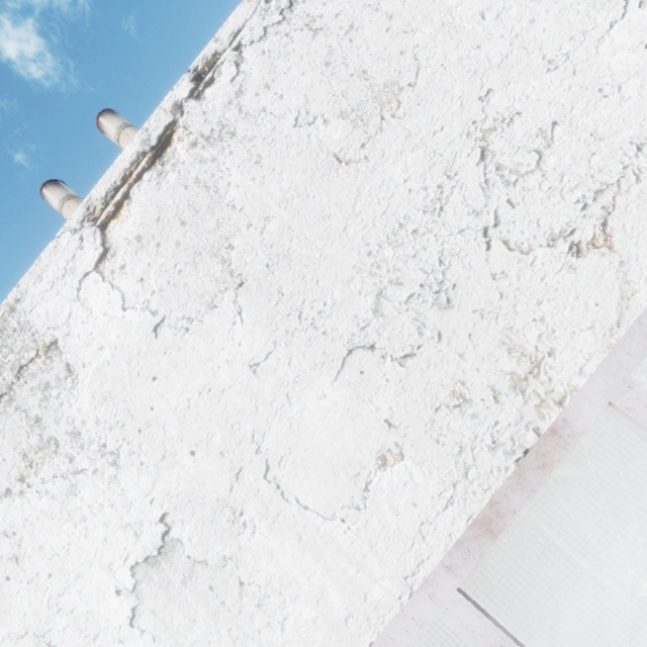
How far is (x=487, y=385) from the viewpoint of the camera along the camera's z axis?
160cm

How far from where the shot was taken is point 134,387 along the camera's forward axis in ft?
6.00

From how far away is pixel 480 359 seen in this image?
1.61m

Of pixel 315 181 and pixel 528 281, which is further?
pixel 315 181

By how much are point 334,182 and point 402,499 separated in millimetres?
1698

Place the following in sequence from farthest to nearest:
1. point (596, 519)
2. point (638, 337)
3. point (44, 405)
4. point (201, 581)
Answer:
point (596, 519) > point (44, 405) > point (201, 581) > point (638, 337)

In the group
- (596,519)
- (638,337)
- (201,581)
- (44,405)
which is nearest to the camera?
(638,337)

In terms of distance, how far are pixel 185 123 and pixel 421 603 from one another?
290cm

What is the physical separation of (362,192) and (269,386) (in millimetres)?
1168

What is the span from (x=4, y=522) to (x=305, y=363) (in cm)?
197

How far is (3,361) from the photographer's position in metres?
1.95

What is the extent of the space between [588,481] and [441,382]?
9030mm

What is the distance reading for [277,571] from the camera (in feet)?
5.39

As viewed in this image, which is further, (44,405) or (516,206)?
(44,405)

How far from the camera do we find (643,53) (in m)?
1.65

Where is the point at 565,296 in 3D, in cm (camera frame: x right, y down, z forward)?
(119, -13, 159)

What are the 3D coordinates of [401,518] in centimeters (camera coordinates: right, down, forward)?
(39, 96, 159)

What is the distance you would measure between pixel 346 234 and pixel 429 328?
666mm

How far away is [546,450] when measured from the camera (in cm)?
157

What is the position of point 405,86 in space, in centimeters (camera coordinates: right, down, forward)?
(46, -131, 179)

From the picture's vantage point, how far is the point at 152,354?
1.83 m

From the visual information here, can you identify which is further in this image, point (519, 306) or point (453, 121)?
point (453, 121)

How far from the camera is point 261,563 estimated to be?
65.2 inches
